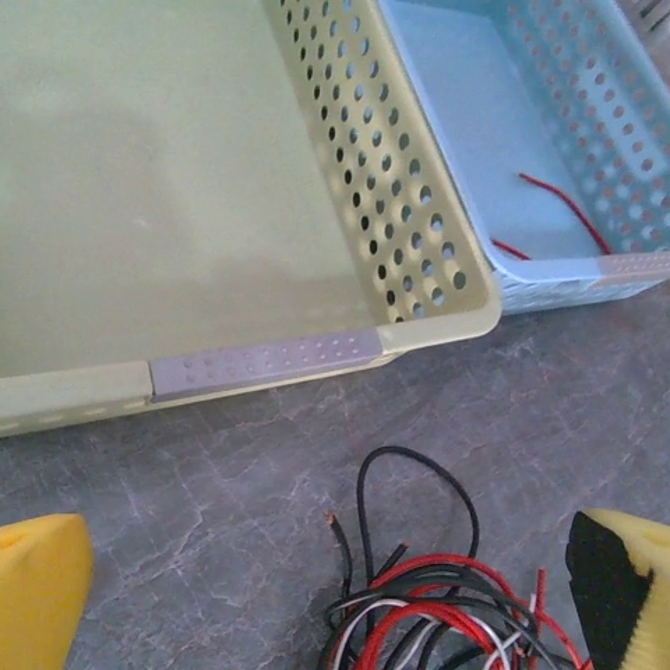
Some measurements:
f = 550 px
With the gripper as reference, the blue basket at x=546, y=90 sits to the right.
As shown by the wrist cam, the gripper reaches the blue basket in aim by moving up.
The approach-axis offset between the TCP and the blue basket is 15.8 inches.
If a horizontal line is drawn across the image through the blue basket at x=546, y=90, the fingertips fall below it.
